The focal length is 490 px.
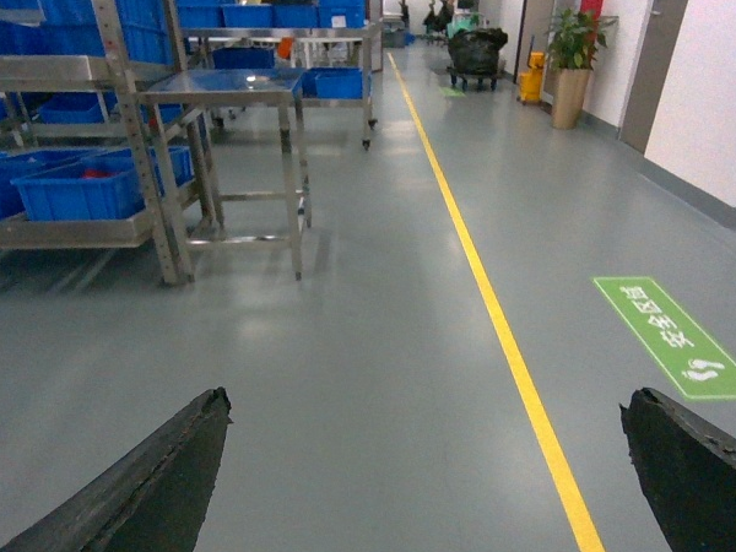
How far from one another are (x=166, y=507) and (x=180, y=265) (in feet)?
7.472

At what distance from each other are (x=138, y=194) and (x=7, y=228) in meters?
0.454

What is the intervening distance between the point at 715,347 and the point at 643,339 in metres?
0.244

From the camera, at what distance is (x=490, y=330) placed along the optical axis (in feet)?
6.020

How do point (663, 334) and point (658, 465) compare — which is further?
point (663, 334)

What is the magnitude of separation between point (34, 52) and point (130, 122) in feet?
2.291

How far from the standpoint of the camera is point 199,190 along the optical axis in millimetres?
2581

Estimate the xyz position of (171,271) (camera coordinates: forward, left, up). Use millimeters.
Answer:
(2097, 828, 17)

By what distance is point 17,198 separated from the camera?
1984 millimetres

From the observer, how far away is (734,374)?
5.257 feet

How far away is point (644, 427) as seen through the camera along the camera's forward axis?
0.093 meters

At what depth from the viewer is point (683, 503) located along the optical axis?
8.2 centimetres

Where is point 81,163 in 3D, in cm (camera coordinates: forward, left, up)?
(217.6, 124.1, 48.7)

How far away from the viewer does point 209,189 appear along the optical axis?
8.418 feet

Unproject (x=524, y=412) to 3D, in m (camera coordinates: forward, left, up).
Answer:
(1.462, -0.469, -0.412)

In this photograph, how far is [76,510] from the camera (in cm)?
6.7

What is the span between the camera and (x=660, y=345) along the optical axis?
5.739ft

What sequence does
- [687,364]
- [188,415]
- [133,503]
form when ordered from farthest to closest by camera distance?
1. [687,364]
2. [188,415]
3. [133,503]

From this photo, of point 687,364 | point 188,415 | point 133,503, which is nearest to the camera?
point 133,503

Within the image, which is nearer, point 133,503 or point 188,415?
point 133,503

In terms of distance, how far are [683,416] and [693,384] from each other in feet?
5.943

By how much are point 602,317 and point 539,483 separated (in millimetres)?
899

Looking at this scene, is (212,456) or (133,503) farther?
(212,456)
